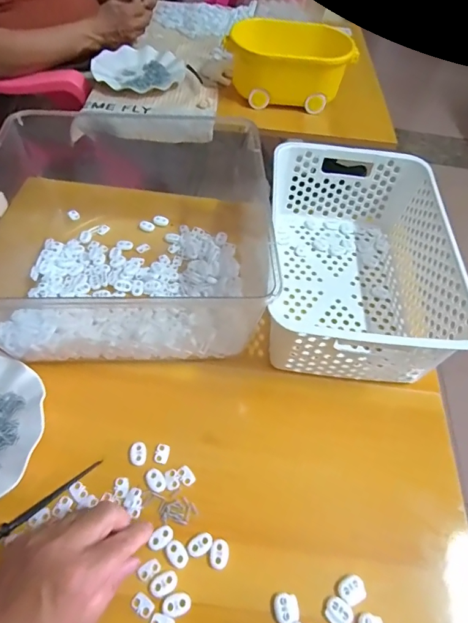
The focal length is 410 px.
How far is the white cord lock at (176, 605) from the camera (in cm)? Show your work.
Edge pixels: (161, 605), (191, 605)
Actual span ≈ 2.4 cm
Span in the image = 191 − 161 = 30 px
Depth = focal length × actual span ÷ span in the image = 410 × 2.4 ÷ 30 = 32.8 cm
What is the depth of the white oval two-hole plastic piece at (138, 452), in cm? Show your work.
Edge pixels: (137, 441), (137, 466)
Actual span ≈ 2.5 cm
Span in the image = 466 − 441 = 25 px
Depth = focal length × actual span ÷ span in the image = 410 × 2.5 ÷ 25 = 41.0 cm
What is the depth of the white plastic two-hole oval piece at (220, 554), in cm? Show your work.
Edge pixels: (222, 539), (216, 570)
Actual span ≈ 2.8 cm
Span in the image = √((222 − 216)² + (570 − 539)²) = 32 px
Depth = focal length × actual span ÷ span in the image = 410 × 2.8 ÷ 32 = 35.9 cm
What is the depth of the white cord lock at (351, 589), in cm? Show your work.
Edge pixels: (342, 578), (361, 602)
Actual span ≈ 2.6 cm
Span in the image = √((361 − 342)² + (602 − 578)²) = 31 px
Depth = focal length × actual span ÷ span in the image = 410 × 2.6 ÷ 31 = 34.4 cm
